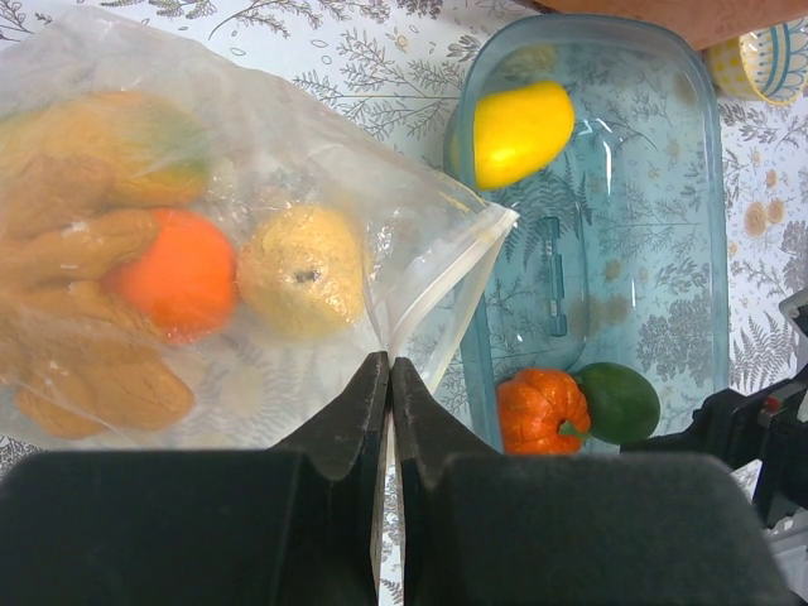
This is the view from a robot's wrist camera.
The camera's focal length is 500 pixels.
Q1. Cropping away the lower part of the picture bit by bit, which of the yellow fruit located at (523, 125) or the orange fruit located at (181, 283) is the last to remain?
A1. the yellow fruit

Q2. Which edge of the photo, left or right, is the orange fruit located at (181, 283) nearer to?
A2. left

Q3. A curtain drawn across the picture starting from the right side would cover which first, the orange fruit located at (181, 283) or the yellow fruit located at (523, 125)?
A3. the yellow fruit

